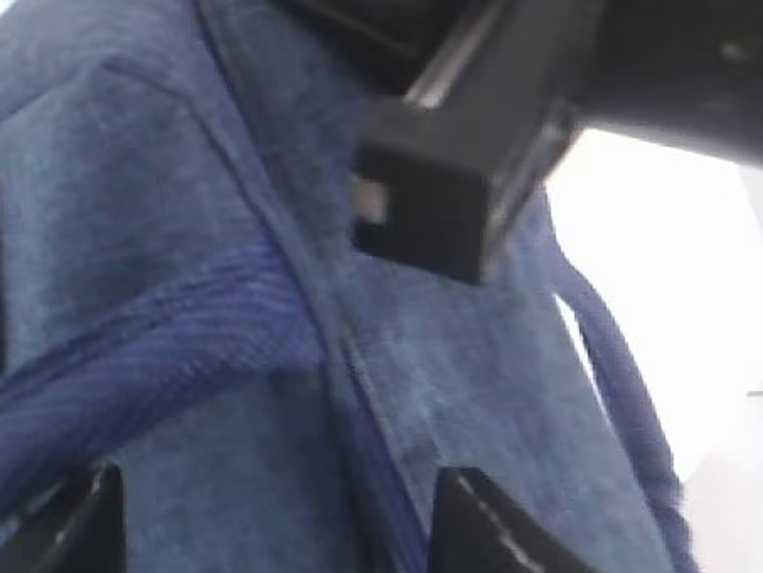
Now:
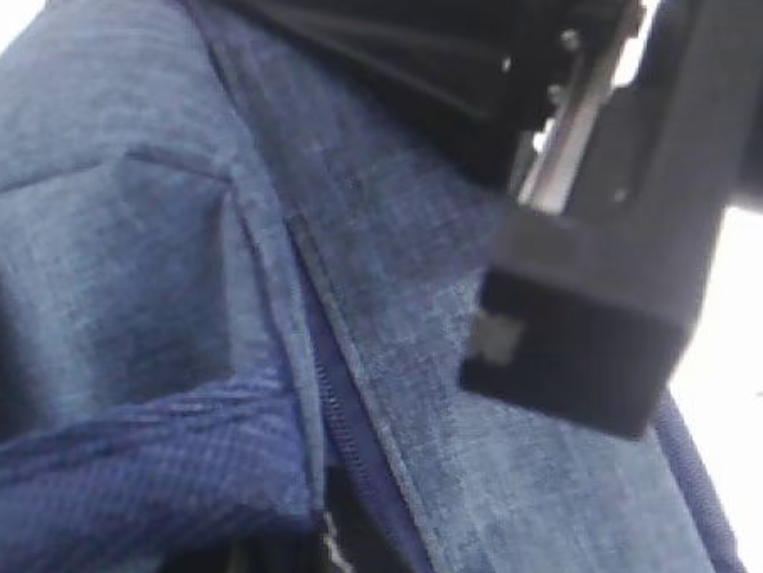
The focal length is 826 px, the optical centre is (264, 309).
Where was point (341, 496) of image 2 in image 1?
on the gripper
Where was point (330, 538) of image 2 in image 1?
on the gripper
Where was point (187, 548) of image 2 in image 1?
on the gripper
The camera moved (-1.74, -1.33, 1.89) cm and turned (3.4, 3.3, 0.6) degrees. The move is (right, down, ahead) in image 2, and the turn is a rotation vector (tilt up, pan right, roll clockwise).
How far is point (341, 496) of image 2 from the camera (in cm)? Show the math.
In image 1: it moves with the camera, so can't triangulate
Estimated depth ≈ 10.5 cm
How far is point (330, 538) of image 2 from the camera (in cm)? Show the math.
In image 1: it moves with the camera, so can't triangulate
Estimated depth ≈ 9.5 cm
